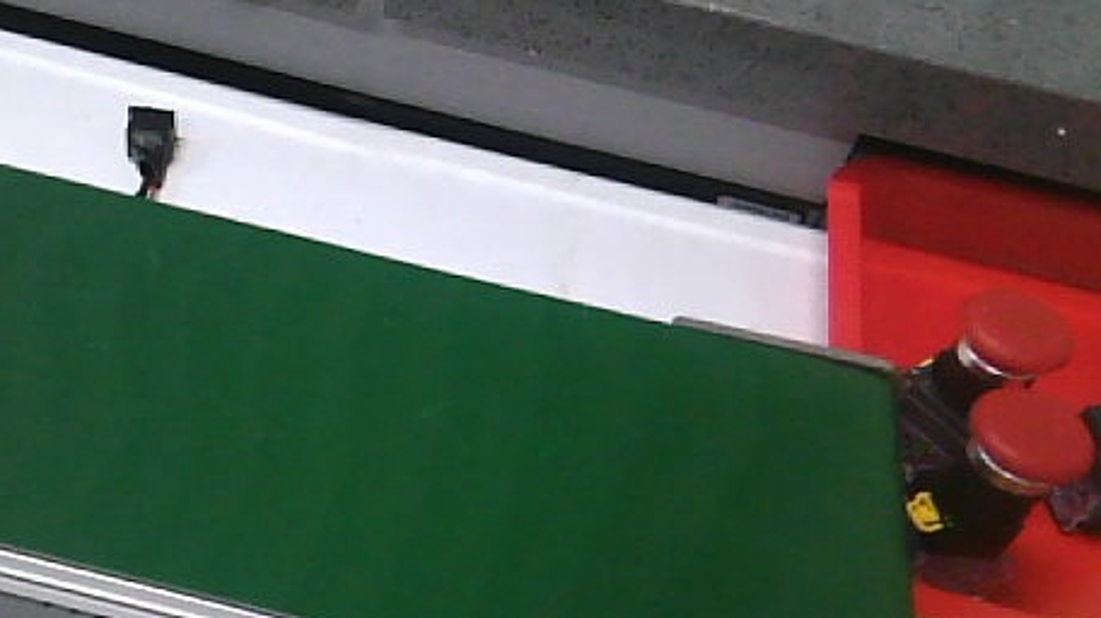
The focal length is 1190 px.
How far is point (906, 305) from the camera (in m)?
0.522
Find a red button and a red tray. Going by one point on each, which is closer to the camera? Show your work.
Red button: at (1015, 331), depth ≈ 40.1 cm
Red tray: at (923, 235), depth ≈ 53.9 cm
Depths: 40.1 < 53.9
Answer: red button
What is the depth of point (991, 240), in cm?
53.3
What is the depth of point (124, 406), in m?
0.351
